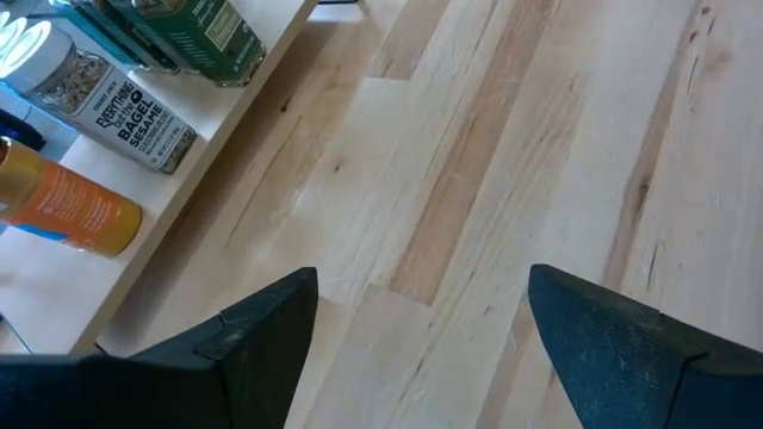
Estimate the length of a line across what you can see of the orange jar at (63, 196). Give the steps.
Actual size ≈ 4.5 cm
Opposite edges: (43, 237), (75, 173)
Size in the image = √((75 - 43)² + (237 - 173)²) = 72 px
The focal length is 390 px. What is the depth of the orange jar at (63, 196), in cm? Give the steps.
Depth = focal length · actual size / size in the image = 390 · 4.5 / 72 = 24.4 cm
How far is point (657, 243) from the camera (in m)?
0.193
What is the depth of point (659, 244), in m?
0.192
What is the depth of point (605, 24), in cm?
26.2
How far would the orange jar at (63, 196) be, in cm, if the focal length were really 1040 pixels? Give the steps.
Depth = focal length · actual size / size in the image = 1040 · 4.5 / 72 = 65.0 cm
